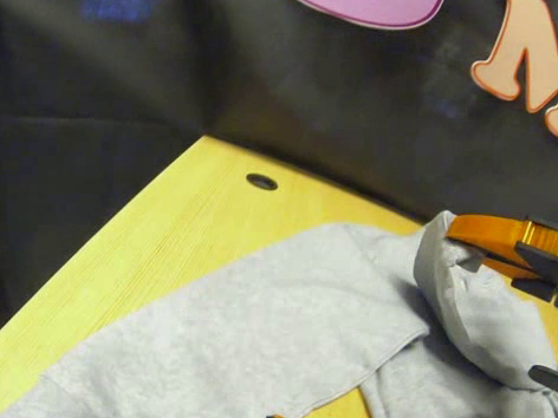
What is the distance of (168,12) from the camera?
543 mm

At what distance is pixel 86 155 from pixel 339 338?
1.755 ft

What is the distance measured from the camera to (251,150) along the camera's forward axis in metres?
0.72

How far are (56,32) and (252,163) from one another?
419 mm

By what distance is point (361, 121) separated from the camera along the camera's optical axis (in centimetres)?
64.7

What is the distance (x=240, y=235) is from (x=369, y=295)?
17.2cm

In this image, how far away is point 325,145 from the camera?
0.68 metres

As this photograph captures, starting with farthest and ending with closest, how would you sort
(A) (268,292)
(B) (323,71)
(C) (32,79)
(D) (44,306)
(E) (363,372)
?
(B) (323,71) → (C) (32,79) → (A) (268,292) → (E) (363,372) → (D) (44,306)

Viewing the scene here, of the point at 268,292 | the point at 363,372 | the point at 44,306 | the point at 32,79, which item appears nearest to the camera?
the point at 44,306

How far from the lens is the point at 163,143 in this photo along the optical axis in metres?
0.67

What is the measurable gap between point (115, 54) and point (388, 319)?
23.17 inches

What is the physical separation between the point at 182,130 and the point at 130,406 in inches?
22.44

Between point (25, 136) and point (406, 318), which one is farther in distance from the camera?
point (25, 136)

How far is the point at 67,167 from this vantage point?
1.955ft

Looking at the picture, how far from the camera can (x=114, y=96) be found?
575 millimetres

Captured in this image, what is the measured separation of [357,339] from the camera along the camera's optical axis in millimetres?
354

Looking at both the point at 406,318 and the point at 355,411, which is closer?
the point at 355,411

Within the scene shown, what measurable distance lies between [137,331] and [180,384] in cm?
6.3

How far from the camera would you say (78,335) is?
24.1 cm

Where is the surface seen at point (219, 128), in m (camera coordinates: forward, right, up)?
(0.698, -0.105, 0.175)

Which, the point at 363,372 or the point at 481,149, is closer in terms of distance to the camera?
the point at 363,372

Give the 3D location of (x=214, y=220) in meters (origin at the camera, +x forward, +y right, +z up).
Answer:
(0.456, -0.078, -0.015)

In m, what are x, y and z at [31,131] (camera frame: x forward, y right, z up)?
(0.529, -0.400, 0.168)
